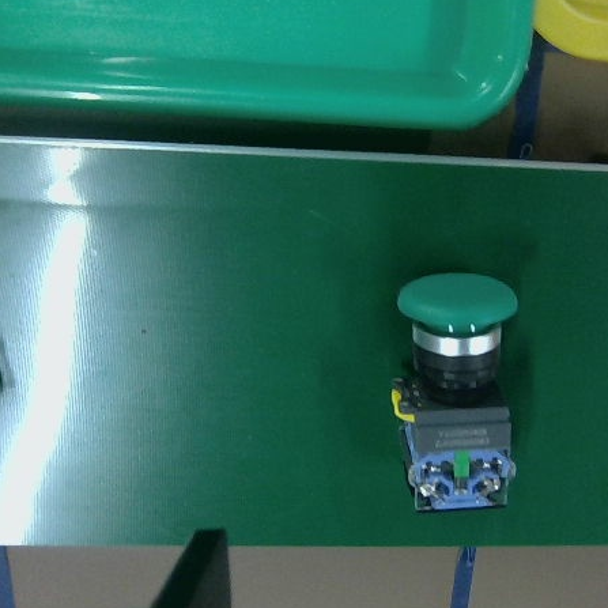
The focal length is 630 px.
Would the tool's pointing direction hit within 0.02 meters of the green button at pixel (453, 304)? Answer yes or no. No.
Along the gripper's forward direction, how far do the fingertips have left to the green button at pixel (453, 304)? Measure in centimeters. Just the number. 5
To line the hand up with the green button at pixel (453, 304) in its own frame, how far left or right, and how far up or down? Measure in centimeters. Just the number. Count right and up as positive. 2, 5
